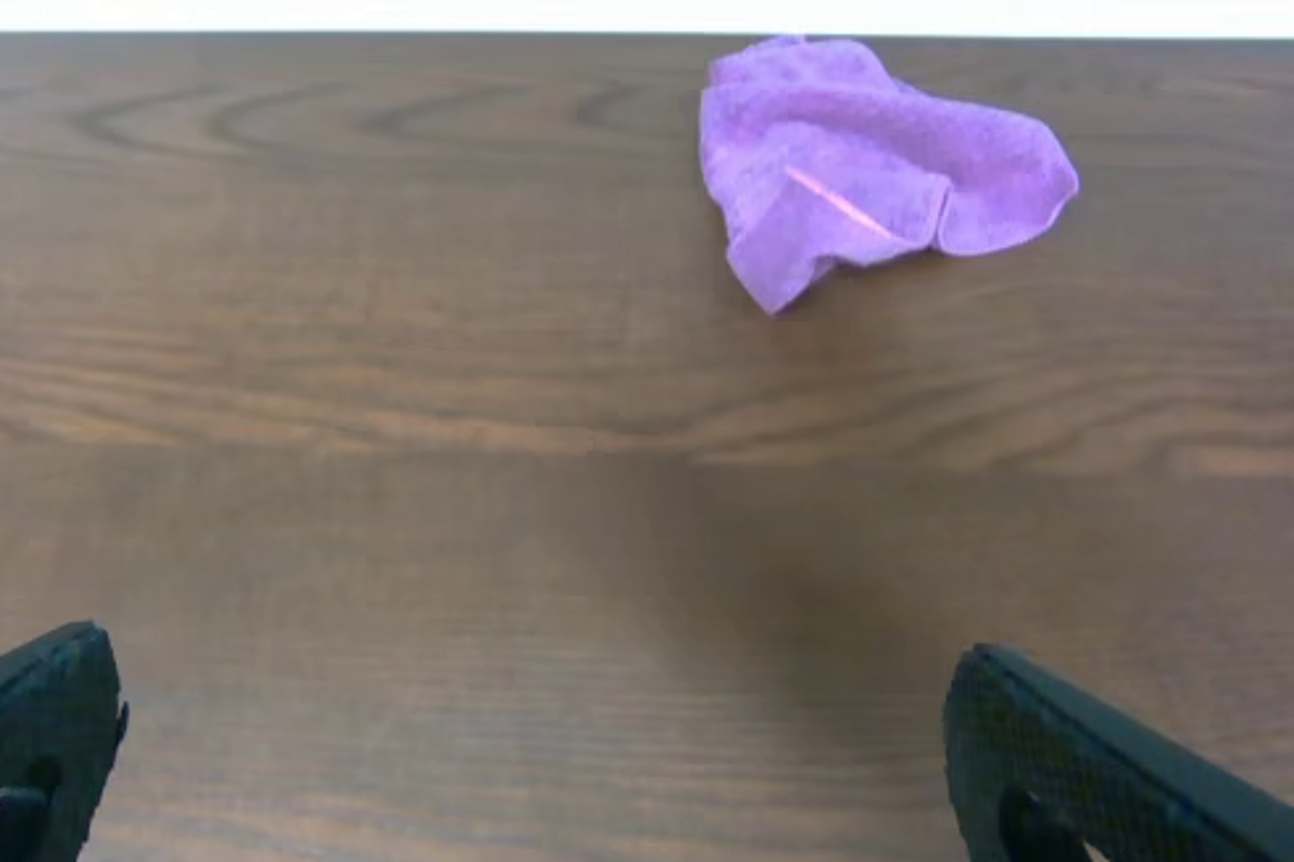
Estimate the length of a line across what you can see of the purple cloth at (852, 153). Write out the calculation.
Real size ≈ 16.8 cm
Opposite edges: (713, 192), (1008, 111)
Size in the image = √((1008 − 713)² + (192 − 111)²) = 306 px
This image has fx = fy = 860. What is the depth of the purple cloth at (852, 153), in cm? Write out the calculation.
Depth = focal length × real size ÷ size in the image = 860 × 16.8 ÷ 306 = 47.2 cm
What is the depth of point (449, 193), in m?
0.515
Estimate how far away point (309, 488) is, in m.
0.404
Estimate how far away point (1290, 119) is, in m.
0.538
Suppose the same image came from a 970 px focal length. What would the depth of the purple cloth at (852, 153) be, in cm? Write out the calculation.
Depth = focal length × real size ÷ size in the image = 970 × 16.8 ÷ 306 = 53.3 cm
